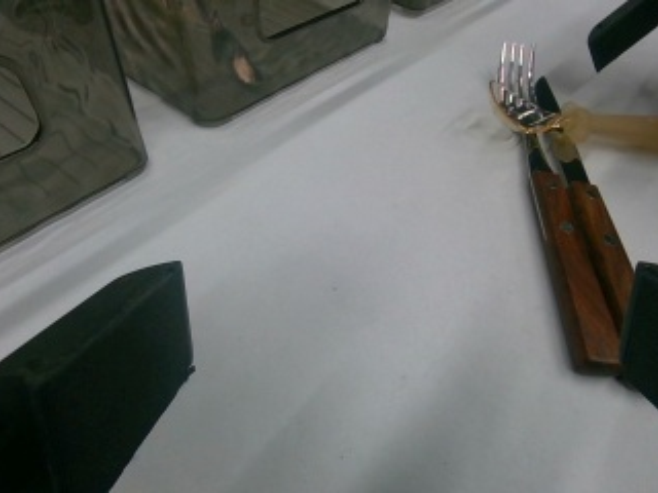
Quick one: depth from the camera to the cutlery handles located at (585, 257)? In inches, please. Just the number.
6.5
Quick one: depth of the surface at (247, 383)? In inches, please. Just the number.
5.4
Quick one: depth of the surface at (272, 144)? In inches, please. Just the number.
8.4
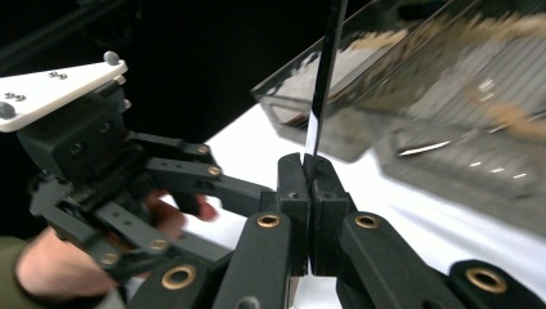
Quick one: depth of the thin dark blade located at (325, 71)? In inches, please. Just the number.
3.2
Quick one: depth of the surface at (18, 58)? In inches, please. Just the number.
30.9
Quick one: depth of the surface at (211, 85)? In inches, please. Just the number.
41.9
